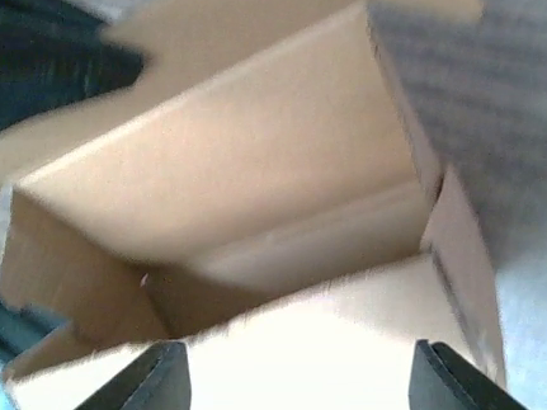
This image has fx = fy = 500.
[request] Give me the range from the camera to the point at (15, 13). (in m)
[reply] ~0.124m
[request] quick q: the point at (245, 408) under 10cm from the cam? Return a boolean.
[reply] False
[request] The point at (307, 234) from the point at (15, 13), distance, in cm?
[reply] ~16.3cm
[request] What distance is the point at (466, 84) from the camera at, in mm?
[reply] ~216mm
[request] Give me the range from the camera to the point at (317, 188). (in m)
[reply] ~0.227m
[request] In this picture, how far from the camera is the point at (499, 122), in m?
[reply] ~0.209m
